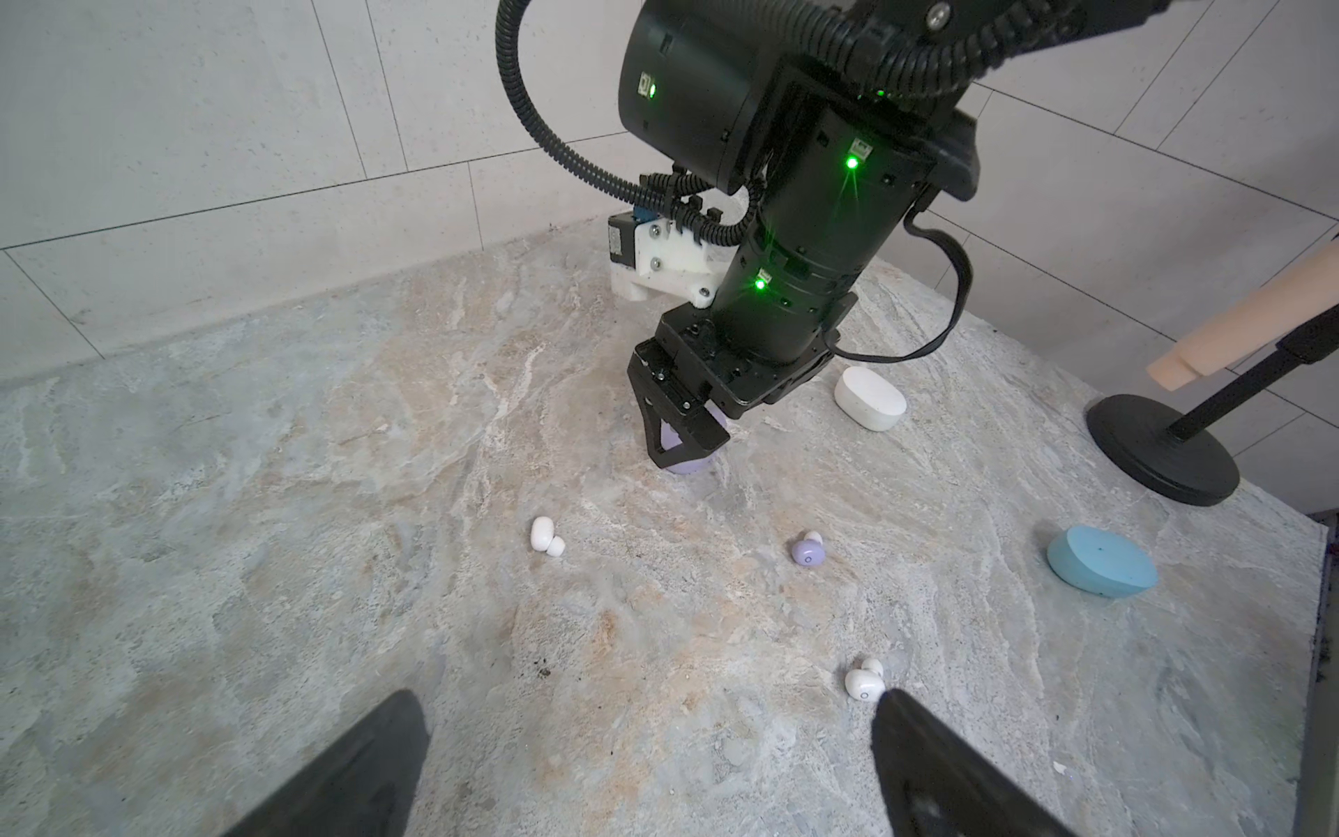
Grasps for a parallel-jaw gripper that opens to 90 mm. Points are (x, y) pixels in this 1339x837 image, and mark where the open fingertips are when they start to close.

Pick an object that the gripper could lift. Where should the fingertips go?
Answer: [[516, 545], [580, 536]]

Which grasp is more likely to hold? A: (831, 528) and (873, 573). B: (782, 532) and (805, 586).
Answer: B

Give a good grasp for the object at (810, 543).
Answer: [[787, 531], [830, 576]]

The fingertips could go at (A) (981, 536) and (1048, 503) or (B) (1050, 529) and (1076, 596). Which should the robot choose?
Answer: B

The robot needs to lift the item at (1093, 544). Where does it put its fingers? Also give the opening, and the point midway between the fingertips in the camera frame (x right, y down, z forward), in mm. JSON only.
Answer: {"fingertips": [[1061, 518], [1121, 625]], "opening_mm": 78, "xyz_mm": [328, 84, 344]}

